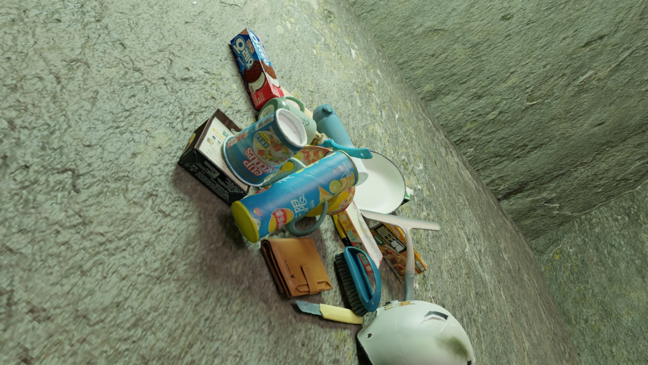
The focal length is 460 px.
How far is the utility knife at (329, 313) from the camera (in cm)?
81.5
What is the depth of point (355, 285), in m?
0.87
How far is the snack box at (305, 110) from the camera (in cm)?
114.1
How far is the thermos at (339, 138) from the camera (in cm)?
111.6
